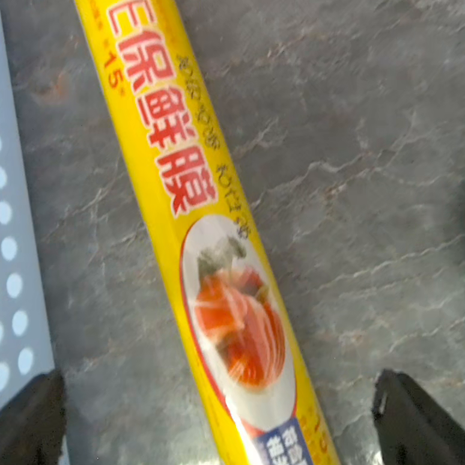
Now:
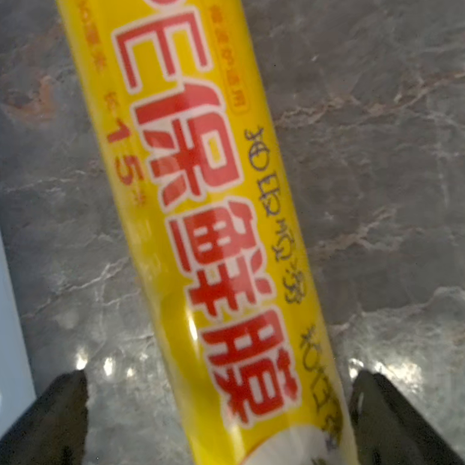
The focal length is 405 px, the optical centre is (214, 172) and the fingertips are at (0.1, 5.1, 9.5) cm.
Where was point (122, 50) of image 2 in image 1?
[111, 18]
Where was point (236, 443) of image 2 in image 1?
[180, 225]
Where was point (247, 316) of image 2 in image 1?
[182, 147]
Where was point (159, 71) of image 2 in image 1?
[128, 25]
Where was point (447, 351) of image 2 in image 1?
[322, 206]
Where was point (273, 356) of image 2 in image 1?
[198, 171]
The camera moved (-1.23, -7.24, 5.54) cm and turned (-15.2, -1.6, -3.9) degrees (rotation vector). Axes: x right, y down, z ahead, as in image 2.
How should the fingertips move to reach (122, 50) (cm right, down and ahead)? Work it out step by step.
In image 1: (111, 18)
Lens distortion: small, but non-square pixels can throw off triangulation
Estimated depth ≈ 7.6 cm
Right of the camera ≈ -1.7 cm
Down from the camera ≈ -2.1 cm
From the fingertips = (right, down, depth) - fingertips = (-1.7, -2.1, 7.6) - (0.1, 5.1, 9.5) = (-1.8, -7.2, -1.9) cm
Would the fingertips close on that exact spot? no
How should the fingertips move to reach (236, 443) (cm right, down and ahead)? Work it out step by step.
In image 1: (180, 225)
Lens distortion: small
Corrected for the turn = (180, 225) rotated by (15.2, 1.6, 3.9) degrees = (192, 115)
Shift in y = 115 - 443 = -328 px
Pixels from centre = 115 - 172 = -57 px
Depth = (focal length * move down - pixels from centre * move ahead) / shift = (405 * (-7.24) - (-57) * 5.54) / (-328) = (-2932.2 - (-315.78)) / (-328) = -2616.42 / (-328) = 8.0 cm
Right of the camera ≈ 0.4 cm
Down from the camera ≈ 5.0 cm
From the fingertips = (right, down, depth) - fingertips = (0.4, 5.0, 8.0) - (0.1, 5.1, 9.5) = (0.3, -0.1, -1.5) cm
Would the fingertips close on that exact spot? yes
